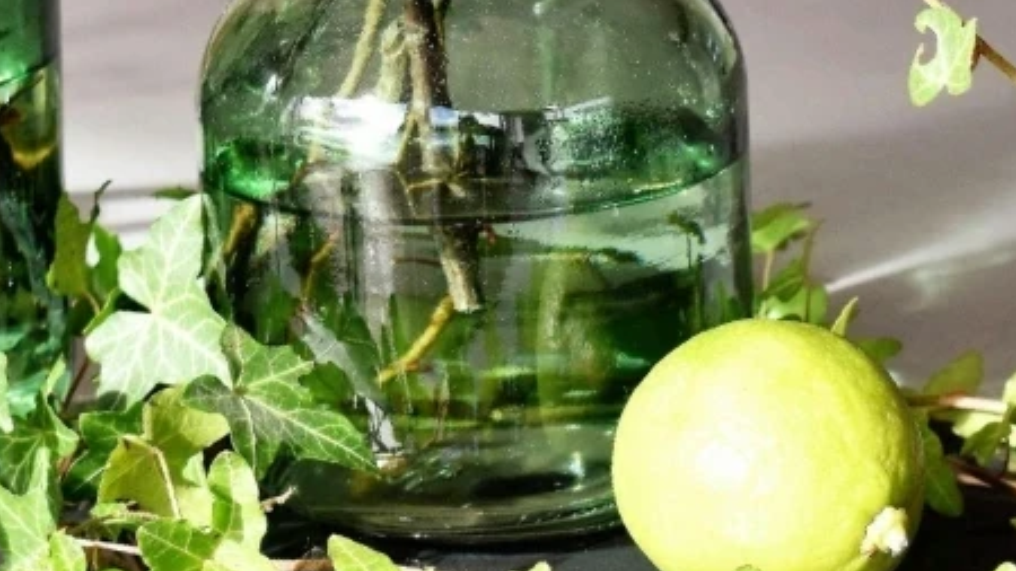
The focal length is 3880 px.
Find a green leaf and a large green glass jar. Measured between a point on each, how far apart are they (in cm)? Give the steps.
Green leaf: at (168, 310), depth ≈ 89.5 cm
Large green glass jar: at (477, 179), depth ≈ 87.7 cm
Gap in the image plane ≈ 7.8 cm
Depth gap = 89.5 - 87.7 = 1.8 cm
Straight-line distance = √(gap in the image plane² + depth gap²) = √(7.8² + 1.8²) = 8.0 cm
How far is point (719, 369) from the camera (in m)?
0.838
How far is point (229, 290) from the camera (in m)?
0.907
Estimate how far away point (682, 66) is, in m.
0.896
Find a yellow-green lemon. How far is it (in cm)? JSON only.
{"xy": [771, 461], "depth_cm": 82.7}
